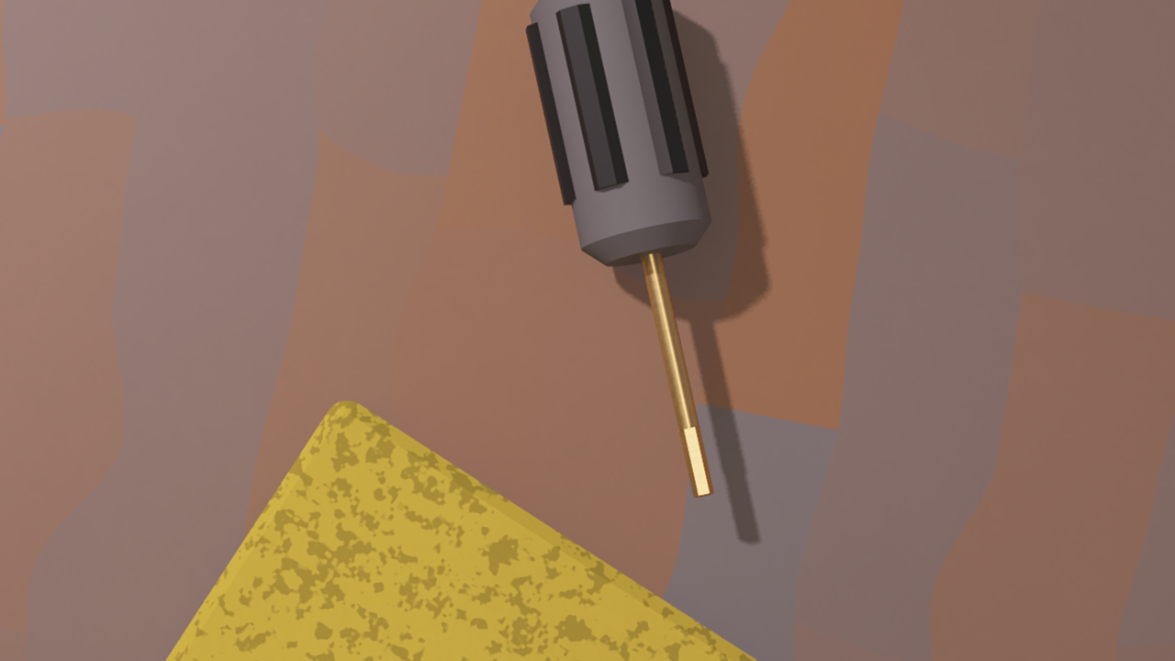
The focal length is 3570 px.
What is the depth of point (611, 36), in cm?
51.8
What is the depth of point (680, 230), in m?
0.518
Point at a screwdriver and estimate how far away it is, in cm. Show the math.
Pixel: (628, 156)
Edge pixels: (589, 255), (706, 229)
Size in the image = √((706 - 589)² + (255 - 229)²) = 120 px
Real size ≈ 1.7 cm
Distance = focal length · real size / size in the image = 3570 · 1.7 / 120 = 50.6 cm
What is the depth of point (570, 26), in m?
0.518
